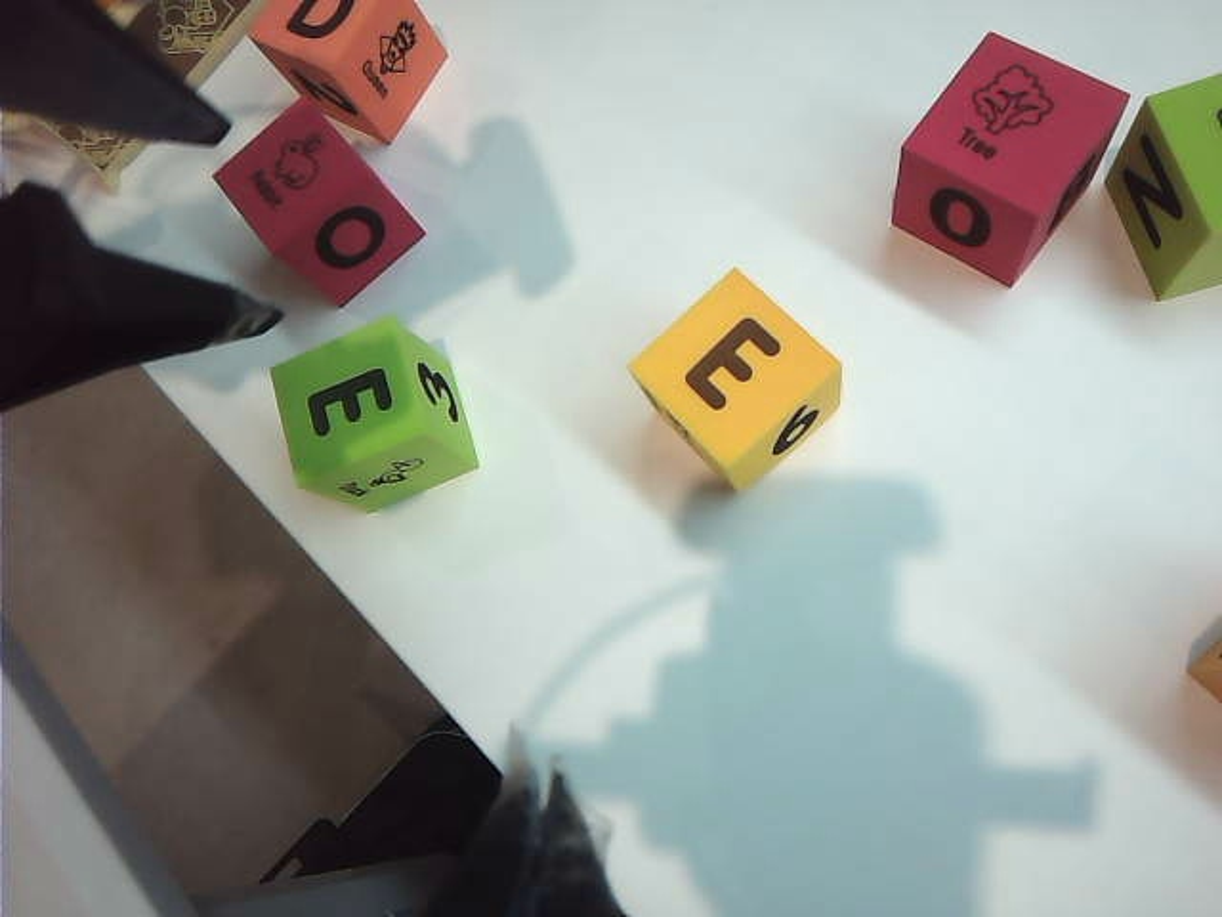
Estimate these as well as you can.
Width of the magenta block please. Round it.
0.05 m
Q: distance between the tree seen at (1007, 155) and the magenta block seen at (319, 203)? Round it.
0.25 m
